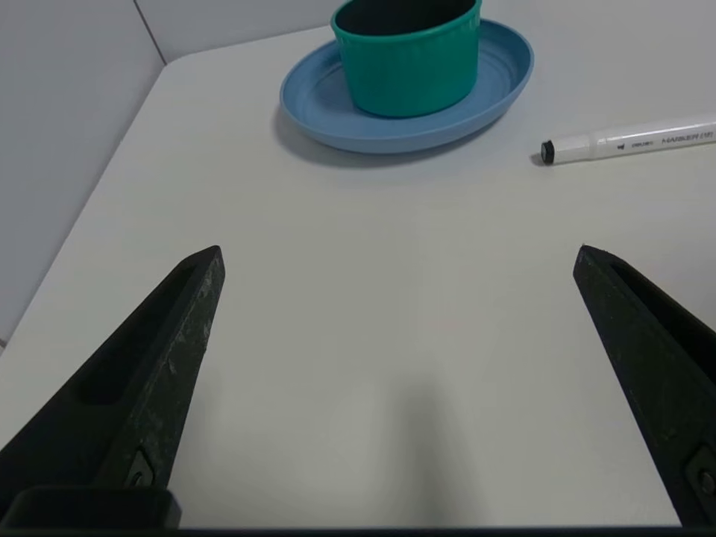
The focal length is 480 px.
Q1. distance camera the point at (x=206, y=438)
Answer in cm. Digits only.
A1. 22.6

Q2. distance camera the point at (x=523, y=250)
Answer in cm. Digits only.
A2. 26.6

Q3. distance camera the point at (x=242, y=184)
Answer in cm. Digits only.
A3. 36.5

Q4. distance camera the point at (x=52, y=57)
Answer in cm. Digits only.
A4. 38.2

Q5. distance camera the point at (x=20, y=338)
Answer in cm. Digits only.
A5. 30.0

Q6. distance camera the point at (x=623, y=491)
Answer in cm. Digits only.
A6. 17.6

